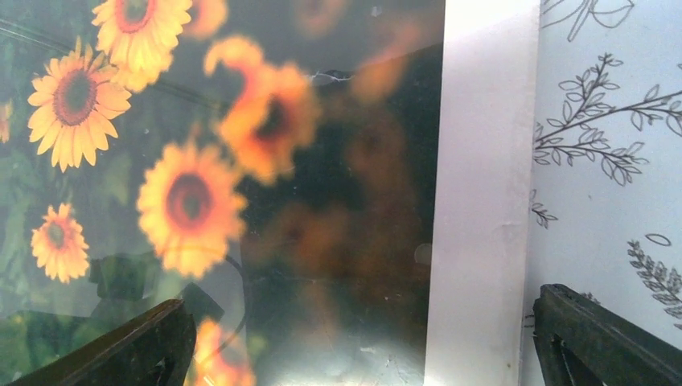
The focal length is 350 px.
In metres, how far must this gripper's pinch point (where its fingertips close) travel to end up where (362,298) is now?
0.018

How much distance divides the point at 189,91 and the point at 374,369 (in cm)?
12.9

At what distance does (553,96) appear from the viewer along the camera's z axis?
97 millimetres

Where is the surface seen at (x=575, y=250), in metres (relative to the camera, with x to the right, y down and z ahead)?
(0.064, 0.015, 0.094)

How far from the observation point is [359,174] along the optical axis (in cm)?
11.4

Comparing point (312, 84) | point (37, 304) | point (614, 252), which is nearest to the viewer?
point (614, 252)

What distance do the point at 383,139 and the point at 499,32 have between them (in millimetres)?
46

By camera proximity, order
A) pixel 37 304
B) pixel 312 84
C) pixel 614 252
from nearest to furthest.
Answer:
pixel 614 252 → pixel 312 84 → pixel 37 304

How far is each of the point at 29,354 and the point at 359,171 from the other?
20.6 cm

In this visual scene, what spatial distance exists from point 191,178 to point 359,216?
0.245 ft

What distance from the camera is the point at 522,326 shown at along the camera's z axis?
0.098m

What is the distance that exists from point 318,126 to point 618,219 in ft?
0.302

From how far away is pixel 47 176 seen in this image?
180 mm

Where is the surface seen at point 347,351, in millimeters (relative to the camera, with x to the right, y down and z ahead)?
(1, 52, 114)

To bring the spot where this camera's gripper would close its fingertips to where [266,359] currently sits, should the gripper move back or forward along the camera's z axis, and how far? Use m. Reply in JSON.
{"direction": "forward", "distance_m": 0.031}

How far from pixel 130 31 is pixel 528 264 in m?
0.189

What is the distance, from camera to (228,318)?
5.26 inches

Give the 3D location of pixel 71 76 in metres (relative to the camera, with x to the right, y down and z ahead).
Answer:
(-0.138, -0.061, 0.174)

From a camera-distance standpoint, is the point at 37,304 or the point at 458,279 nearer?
the point at 458,279

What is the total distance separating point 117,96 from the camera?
0.161 meters

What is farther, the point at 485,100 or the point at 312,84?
the point at 312,84

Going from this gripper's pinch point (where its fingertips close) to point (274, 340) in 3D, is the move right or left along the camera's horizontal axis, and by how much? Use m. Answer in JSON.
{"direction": "left", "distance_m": 0.027}

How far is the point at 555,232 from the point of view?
0.096m

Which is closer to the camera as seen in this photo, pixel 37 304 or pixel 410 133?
pixel 410 133

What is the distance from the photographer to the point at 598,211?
0.093 meters

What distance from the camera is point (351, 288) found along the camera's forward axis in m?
0.114

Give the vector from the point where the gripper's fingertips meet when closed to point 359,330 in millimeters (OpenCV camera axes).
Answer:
(3, 10, 18)
